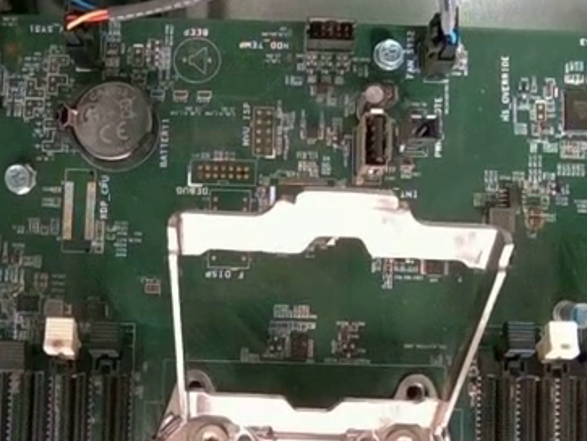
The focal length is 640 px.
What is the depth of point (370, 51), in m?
0.168
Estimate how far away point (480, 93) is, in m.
0.168
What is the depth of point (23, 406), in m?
0.158
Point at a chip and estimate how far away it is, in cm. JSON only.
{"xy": [581, 102], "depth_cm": 16.8}
